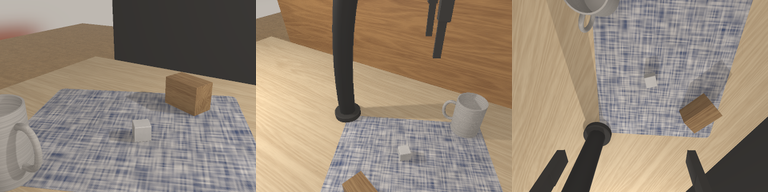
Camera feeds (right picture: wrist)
**Question:** What translation, sideways and vertical only, points the jaws at the mug? Reply in plain English.
**Answer:** Shift 10.5 centimeters to the left and 13.2 centimeters up.

**Question:** What's the distance from my viewpoint to the mug? Reply in plain English.
**Answer:** Roughly 35.6 centimeters.

**Question:** Question for the scene: gripper goes 20 centimeters ahead in its facing direction — is the block at (650, 80) still beyond it? Write 1 for yes and 0 for no.
**Answer:** 1

**Question:** Estimate the left/right move needed to align the gripper with the block at (650, 80). Reply in plain English.
**Answer:** My estimate is 3.4 centimeters to the right.

